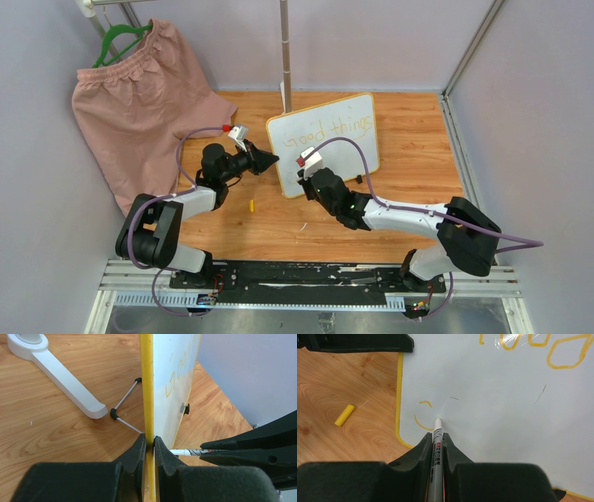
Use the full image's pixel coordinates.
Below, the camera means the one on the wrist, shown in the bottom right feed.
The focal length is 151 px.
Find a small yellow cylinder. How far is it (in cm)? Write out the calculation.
Pixel: (344, 415)
Opposite edges: (336, 424), (352, 405)
Span in the image = √((352 − 336)² + (424 − 405)²) = 25 px
Real span ≈ 4.1 cm
Depth = focal length × real span / span in the image = 151 × 4.1 / 25 = 24.8 cm
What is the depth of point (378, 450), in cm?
25.6
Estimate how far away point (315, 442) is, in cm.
25.2
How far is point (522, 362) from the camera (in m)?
0.14
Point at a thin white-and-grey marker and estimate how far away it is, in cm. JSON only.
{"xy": [438, 426], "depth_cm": 16.2}
